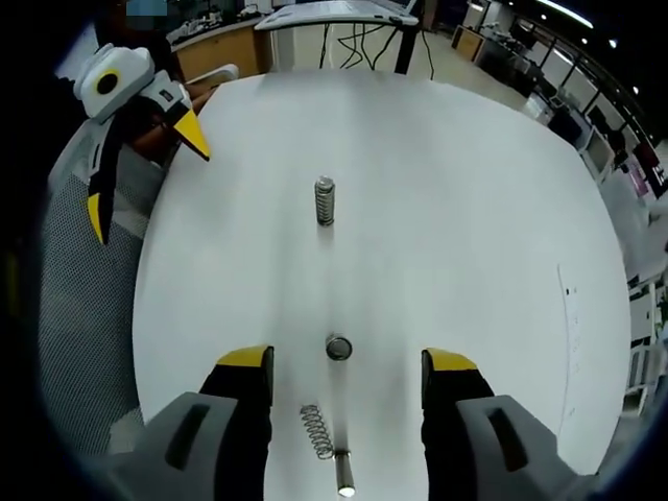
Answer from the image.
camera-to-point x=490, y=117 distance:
32.5 centimetres.
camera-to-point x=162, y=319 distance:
16.1 centimetres.
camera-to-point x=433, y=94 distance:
32.4 centimetres.
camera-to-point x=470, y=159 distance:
26.0 centimetres.
